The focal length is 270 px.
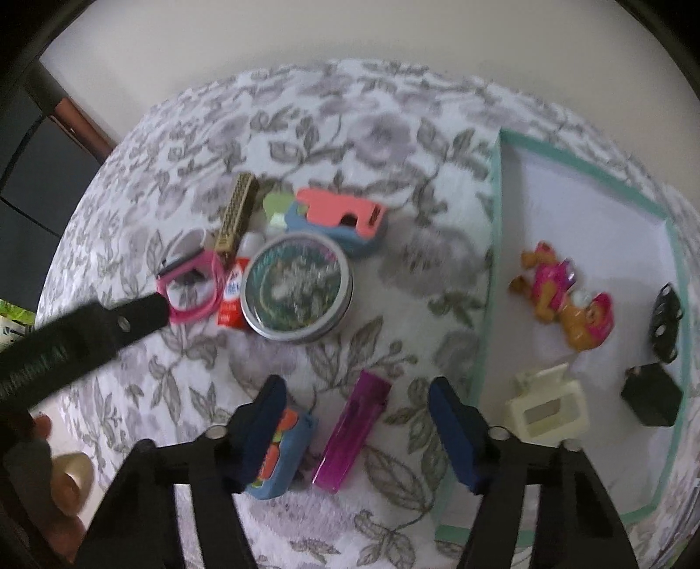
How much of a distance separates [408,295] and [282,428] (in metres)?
0.113

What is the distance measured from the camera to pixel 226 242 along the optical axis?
0.186 meters

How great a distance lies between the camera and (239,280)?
172 millimetres

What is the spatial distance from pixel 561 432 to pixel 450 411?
87 millimetres

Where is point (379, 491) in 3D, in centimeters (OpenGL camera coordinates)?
(1.5, -11.6, -14.1)

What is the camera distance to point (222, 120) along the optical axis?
0.279 m

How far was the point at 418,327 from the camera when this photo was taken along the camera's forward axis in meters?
0.166

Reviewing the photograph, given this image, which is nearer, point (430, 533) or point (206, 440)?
point (206, 440)

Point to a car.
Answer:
(666, 322)

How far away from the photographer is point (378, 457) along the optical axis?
0.486 ft

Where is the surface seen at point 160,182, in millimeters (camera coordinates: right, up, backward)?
(-264, 171, -265)

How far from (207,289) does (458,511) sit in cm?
25.0

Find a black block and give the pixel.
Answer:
(652, 398)

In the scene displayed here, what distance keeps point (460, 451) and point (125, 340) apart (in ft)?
0.438

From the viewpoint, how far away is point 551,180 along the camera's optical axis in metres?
0.173

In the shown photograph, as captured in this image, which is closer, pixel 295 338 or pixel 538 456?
pixel 538 456

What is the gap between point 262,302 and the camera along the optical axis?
0.505 feet

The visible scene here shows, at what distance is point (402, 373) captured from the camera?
0.160 metres

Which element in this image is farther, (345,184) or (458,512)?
(345,184)
